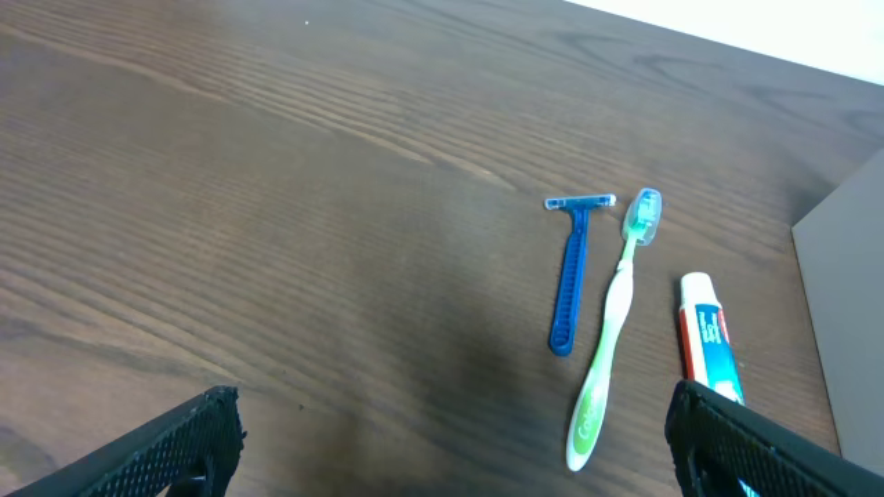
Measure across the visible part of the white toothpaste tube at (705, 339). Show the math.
Physical size: about 2.4 cm
Opposite edges: (681, 345), (728, 335)
Size in pixels = sqrt((728 - 681)^2 + (345 - 335)^2) = 48 px
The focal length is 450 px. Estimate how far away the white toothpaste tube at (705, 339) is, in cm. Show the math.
Depth = focal length * physical size / size in pixels = 450 * 2.4 / 48 = 22.5 cm
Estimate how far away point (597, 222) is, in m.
0.300
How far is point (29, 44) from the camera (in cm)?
33.9
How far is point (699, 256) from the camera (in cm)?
29.3
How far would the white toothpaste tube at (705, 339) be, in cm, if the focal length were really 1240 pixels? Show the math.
Depth = focal length * physical size / size in pixels = 1240 * 2.4 / 48 = 62.0 cm
